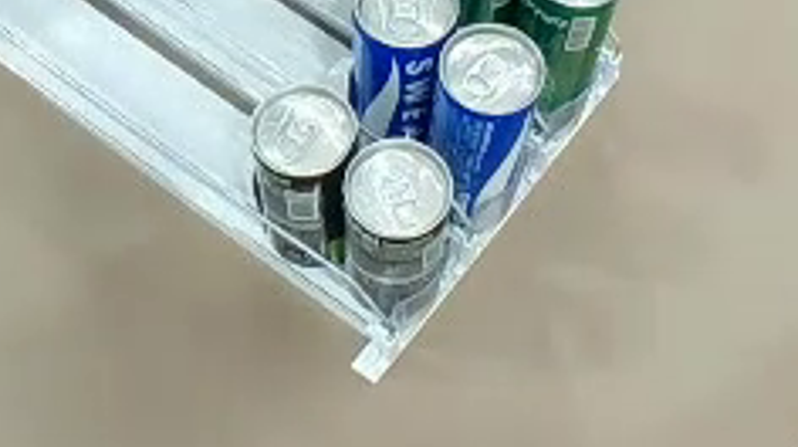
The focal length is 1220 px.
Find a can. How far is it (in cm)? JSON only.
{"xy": [410, 5], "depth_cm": 59.8}
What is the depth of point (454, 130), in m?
0.605
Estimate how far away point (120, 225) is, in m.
0.692
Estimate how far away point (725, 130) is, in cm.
74.1
